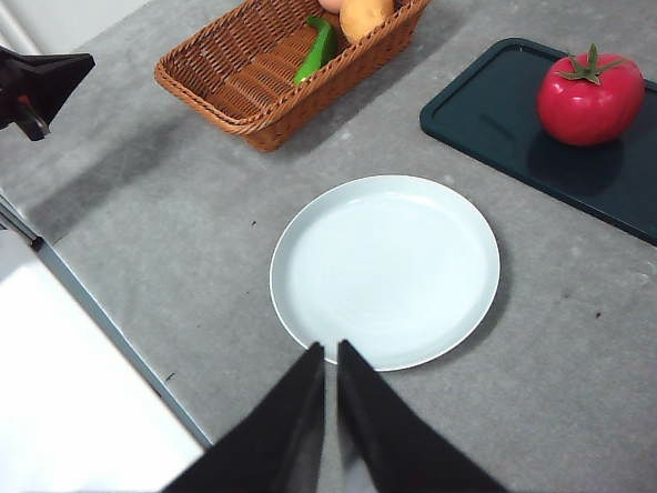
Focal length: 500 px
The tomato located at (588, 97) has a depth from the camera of 40 centimetres.
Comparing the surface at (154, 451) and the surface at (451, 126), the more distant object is the surface at (451, 126).
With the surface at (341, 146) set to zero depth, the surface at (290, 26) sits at 11 centimetres.
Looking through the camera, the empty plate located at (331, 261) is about 43 centimetres away.
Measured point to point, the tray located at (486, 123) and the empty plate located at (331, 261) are 21 centimetres apart.
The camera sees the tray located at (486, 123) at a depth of 48 centimetres.
